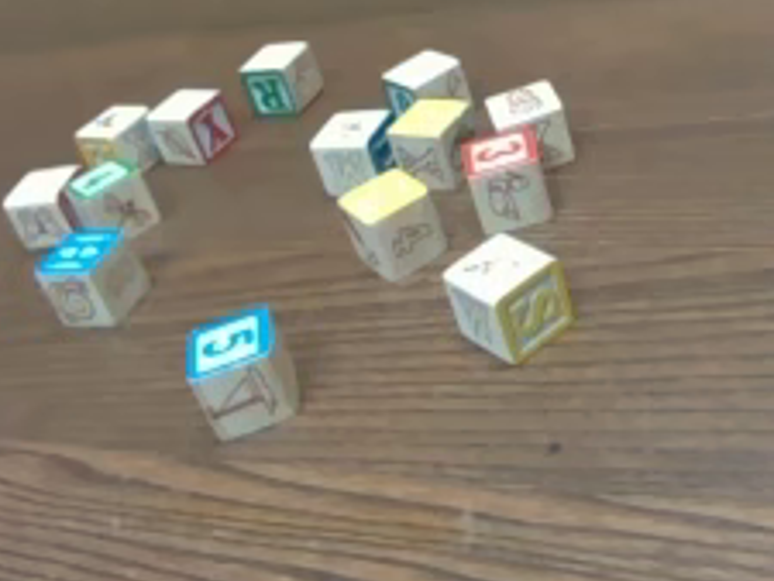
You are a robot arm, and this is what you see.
Input: In the real world, how wide is the white cube @ (500, 280) in cm? Use a full sentence.
Output: The white cube @ (500, 280) is roughly 4.3 centimeters across.
Input: Tell which is farther away: the bright blue printed cube @ (87, 266) or the white cube @ (500, 280). Use a full sentence.
Output: Depth comparison of the bright blue printed cube @ (87, 266) and the white cube @ (500, 280): the farther is the bright blue printed cube.
Input: How wide should I open the fingers to get around the bright blue printed cube @ (87, 266) in cm? Use a full sentence.
Output: The real width of the bright blue printed cube @ (87, 266) is roughly 4.1 centimeters.
